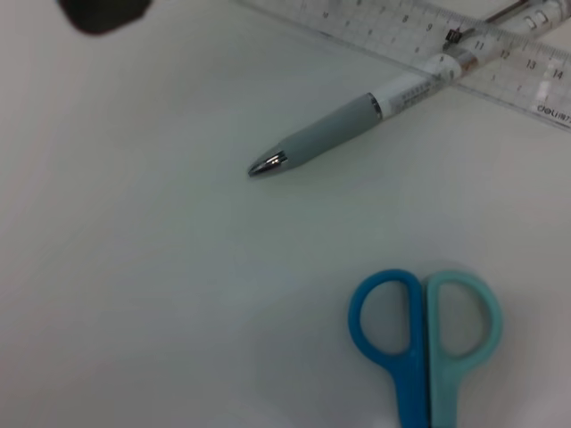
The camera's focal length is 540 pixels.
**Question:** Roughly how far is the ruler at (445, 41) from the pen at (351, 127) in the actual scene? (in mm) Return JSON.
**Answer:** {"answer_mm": 51}

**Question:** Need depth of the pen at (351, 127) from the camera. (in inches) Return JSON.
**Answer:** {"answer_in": 8.1}

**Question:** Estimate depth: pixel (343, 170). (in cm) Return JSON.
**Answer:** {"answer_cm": 21.1}

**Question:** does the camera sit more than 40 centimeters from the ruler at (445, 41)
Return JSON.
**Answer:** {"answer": false}

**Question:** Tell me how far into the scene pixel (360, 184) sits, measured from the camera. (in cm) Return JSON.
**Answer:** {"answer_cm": 20.9}

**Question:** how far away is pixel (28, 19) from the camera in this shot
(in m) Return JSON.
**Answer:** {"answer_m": 0.237}

